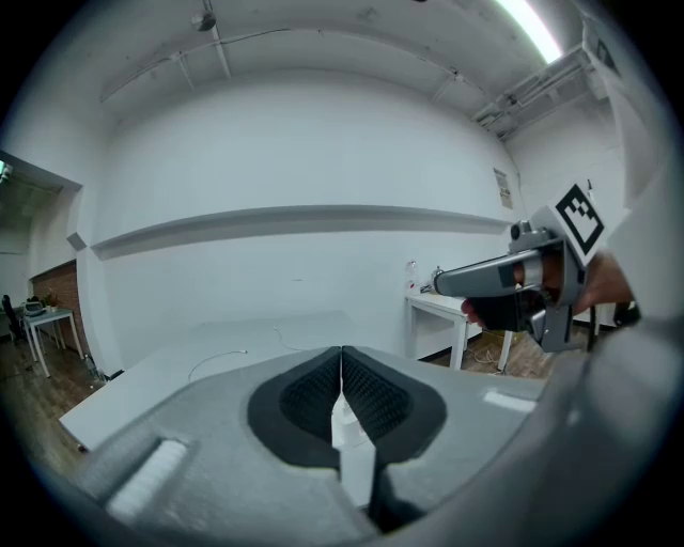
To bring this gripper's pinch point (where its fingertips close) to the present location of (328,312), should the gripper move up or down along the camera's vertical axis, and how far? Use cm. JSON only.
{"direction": "down", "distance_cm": 23.9}

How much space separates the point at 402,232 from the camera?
52.69 inches

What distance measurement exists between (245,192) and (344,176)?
709 millimetres

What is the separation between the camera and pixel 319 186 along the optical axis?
1.04 metres

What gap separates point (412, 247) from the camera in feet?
4.46

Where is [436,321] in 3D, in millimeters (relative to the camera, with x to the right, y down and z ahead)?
(941, 492, 1421)

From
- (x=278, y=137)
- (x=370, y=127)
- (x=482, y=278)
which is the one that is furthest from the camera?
(x=370, y=127)

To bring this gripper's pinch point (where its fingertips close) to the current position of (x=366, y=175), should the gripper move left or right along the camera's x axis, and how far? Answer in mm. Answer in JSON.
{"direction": "right", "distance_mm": 180}

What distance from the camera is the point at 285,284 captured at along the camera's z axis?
46.06 inches

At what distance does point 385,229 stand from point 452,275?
124.5 centimetres

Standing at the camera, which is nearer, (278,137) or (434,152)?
(278,137)

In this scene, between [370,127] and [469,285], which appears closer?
[469,285]

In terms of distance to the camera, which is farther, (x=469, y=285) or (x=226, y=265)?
(x=226, y=265)

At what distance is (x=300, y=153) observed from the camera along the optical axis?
3.309 feet

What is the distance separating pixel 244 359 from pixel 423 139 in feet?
7.02

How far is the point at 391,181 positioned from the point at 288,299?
122.7 cm

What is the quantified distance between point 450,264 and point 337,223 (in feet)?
3.94

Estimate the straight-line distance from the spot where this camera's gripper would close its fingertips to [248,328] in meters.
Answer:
0.98

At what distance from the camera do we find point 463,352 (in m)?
1.47

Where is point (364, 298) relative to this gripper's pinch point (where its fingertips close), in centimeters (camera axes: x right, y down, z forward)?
(18.5, 16.9, 117.8)

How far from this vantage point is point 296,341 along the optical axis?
695mm

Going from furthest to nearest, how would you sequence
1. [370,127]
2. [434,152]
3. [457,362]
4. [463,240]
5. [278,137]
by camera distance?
[463,240], [434,152], [370,127], [278,137], [457,362]

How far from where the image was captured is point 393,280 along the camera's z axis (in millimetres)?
1332

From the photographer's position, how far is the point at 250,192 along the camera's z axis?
3.128ft

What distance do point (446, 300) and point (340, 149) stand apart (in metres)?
1.38

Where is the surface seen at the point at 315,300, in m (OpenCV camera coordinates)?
(-0.194, 0.226, 1.214)

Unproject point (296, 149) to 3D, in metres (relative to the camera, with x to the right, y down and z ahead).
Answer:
(-0.328, -0.904, 1.001)
